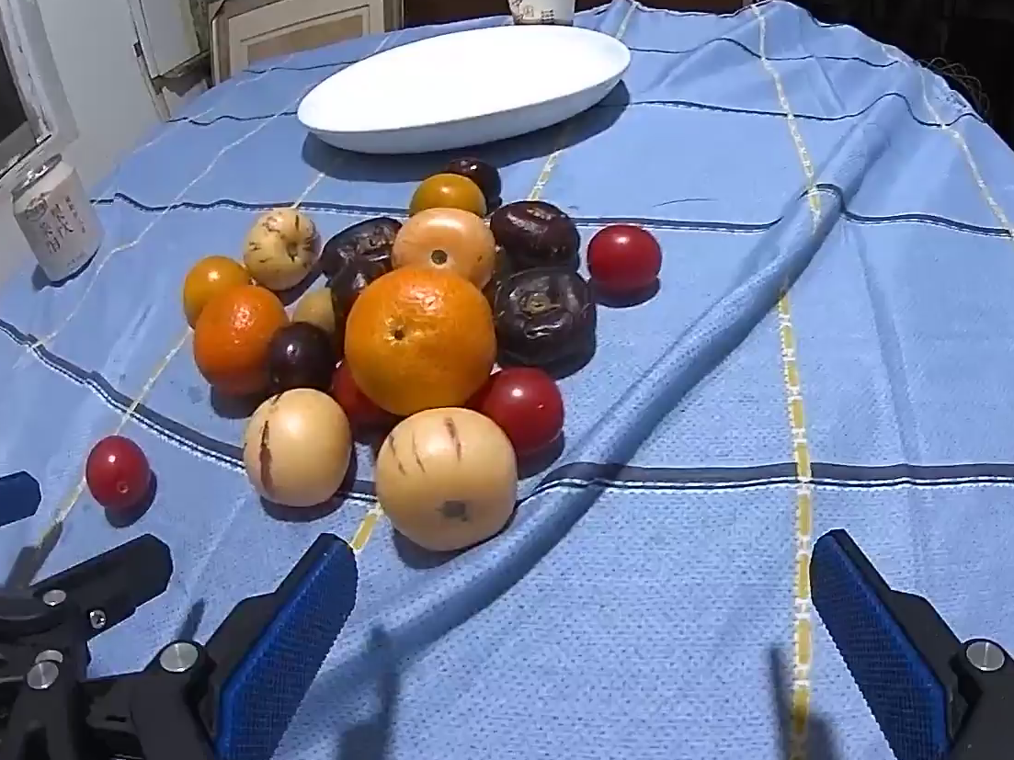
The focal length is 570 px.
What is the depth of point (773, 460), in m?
0.18
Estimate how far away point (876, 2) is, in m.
2.03
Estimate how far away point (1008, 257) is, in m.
0.25
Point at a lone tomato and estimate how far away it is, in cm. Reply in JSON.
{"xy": [119, 471], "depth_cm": 16.2}
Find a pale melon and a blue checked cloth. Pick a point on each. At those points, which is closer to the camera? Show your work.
Pale melon: pixel (447, 479), depth ~ 14.3 cm
Blue checked cloth: pixel (905, 396), depth ~ 19.6 cm
Comparison: 14.3 < 19.6
Answer: pale melon
